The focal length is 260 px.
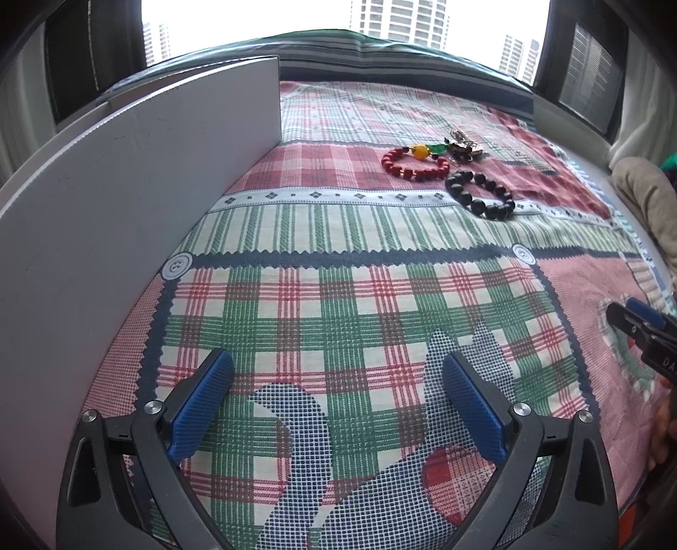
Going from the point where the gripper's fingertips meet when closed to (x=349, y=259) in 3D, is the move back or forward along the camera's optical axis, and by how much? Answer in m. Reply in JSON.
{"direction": "forward", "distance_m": 0.021}

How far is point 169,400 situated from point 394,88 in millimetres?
595

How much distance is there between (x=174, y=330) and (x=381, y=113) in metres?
0.39

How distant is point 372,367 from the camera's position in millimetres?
113

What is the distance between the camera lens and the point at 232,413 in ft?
0.31

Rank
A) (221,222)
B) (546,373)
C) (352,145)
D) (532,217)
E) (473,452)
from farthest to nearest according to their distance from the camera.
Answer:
1. (352,145)
2. (532,217)
3. (221,222)
4. (546,373)
5. (473,452)

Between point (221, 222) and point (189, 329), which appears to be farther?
point (221, 222)

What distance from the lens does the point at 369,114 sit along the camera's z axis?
0.33 m

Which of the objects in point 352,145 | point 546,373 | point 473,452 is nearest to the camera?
point 473,452

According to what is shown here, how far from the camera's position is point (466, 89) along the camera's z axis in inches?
17.81

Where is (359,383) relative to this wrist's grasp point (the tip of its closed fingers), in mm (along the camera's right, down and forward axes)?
(10, 11, -23)

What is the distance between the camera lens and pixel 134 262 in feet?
0.38

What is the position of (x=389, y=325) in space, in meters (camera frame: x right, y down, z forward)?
(0.026, 0.023, 0.126)

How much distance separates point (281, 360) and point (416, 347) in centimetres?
6.4

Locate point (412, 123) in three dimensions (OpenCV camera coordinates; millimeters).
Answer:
(112, -231, 323)

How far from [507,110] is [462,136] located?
44.4 centimetres

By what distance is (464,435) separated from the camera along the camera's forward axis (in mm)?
90

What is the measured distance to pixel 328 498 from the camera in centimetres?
7.5

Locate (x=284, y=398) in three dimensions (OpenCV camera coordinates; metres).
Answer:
(-0.022, 0.050, 0.102)

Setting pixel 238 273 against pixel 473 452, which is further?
pixel 238 273

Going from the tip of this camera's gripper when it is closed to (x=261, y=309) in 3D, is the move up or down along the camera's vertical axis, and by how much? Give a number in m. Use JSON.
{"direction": "up", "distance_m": 0.020}

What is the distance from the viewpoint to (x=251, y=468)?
0.08 meters

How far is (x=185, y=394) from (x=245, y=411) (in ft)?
0.10

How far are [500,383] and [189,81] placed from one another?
241 millimetres

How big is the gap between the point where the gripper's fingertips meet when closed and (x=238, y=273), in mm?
67

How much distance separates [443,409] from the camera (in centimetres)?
9.9

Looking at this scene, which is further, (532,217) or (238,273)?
(532,217)
